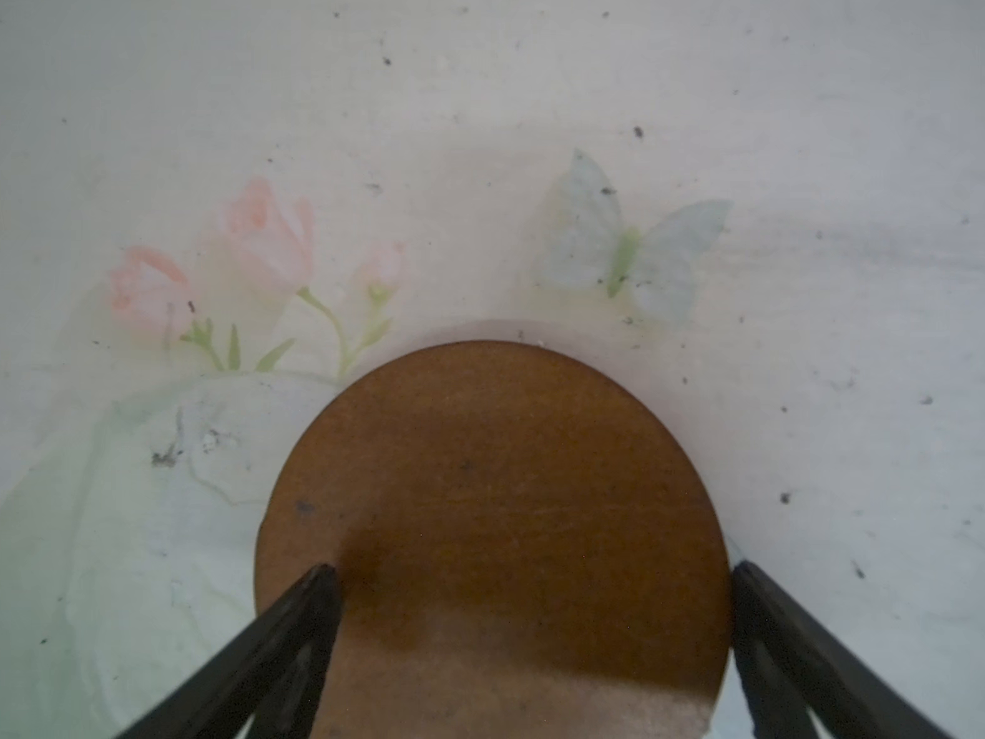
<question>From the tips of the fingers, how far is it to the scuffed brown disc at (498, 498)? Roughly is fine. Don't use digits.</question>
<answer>twenty-one millimetres</answer>
